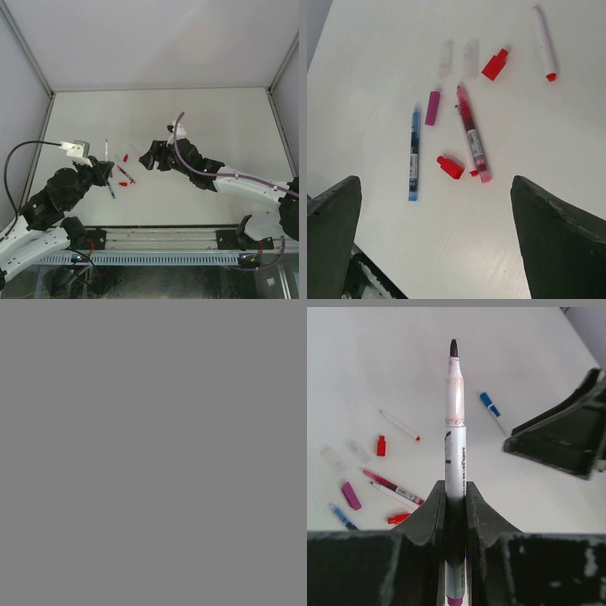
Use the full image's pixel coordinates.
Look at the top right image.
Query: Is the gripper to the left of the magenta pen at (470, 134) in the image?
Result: Yes.
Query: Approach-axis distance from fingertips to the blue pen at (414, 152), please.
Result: 15.1 cm.
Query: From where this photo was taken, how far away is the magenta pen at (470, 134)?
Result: 33.5 cm.
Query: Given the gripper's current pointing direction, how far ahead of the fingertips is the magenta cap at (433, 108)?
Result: 19.0 cm.
